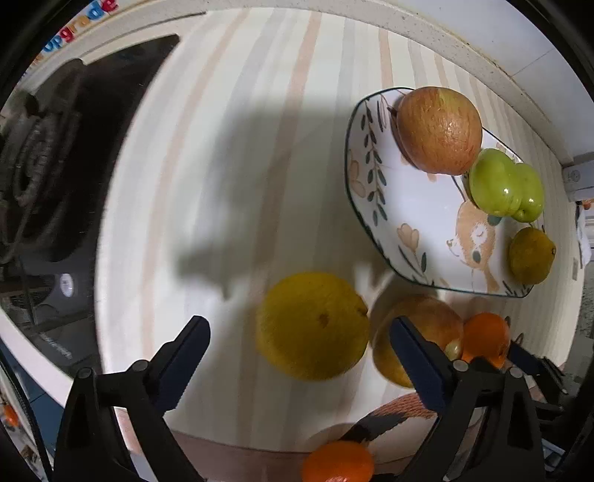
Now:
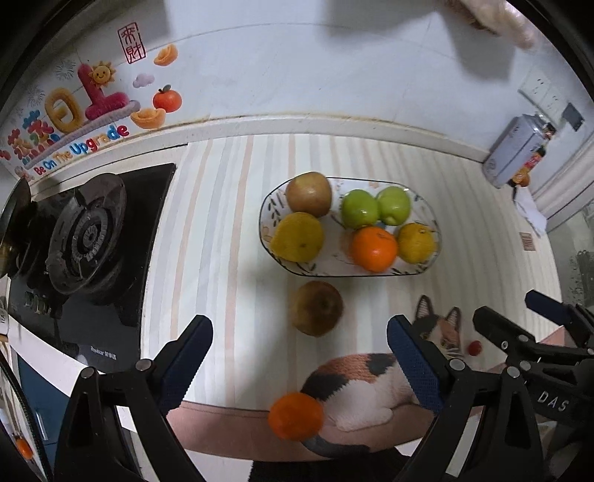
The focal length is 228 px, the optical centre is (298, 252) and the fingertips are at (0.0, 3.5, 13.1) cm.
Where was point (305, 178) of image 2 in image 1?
[451, 96]
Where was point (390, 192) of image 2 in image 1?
[529, 174]
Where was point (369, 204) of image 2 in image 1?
[516, 184]
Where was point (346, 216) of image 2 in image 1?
[487, 190]
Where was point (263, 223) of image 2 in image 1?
[352, 153]
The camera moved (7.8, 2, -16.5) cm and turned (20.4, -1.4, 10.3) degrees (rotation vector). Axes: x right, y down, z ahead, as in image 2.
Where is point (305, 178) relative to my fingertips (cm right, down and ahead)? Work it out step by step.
In image 1: (451, 96)
Lens distortion: too large to triangulate
Depth by eye: about 28.9 cm
Right of the camera: about 0.9 cm
Down from the camera: about -9.7 cm
From the fingertips = (right, down, depth) - fingertips = (0.9, -9.7, 28.9) - (0.0, 3.5, 13.1) = (0.9, -13.2, 15.8) cm
Is that point where the fingertips would close? no
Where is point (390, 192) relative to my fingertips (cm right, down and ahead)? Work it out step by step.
In image 1: (529, 174)
Lens distortion: too large to triangulate
Depth by eye: about 30.5 cm
Right of the camera: about 13.3 cm
Down from the camera: about -8.7 cm
From the fingertips = (right, down, depth) - fingertips = (13.3, -8.7, 30.5) - (0.0, 3.5, 13.1) = (13.3, -12.2, 17.4) cm
Is that point where the fingertips would close? no
